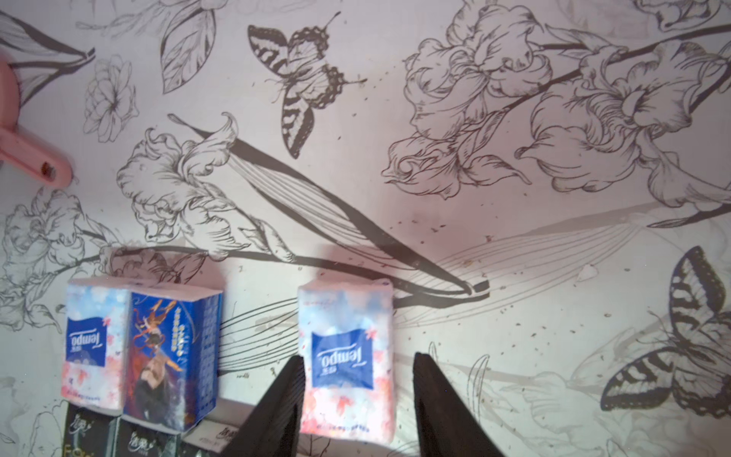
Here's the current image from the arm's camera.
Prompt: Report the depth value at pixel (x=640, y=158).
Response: about 13.7 cm

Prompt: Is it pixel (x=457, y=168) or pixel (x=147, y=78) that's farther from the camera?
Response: pixel (x=147, y=78)

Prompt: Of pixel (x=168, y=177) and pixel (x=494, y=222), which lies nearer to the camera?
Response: pixel (x=494, y=222)

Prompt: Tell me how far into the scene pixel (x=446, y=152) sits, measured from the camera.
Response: about 15.7 cm

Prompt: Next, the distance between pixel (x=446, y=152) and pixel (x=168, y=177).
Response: about 20.2 cm

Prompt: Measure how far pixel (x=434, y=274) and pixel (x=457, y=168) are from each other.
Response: about 6.1 cm

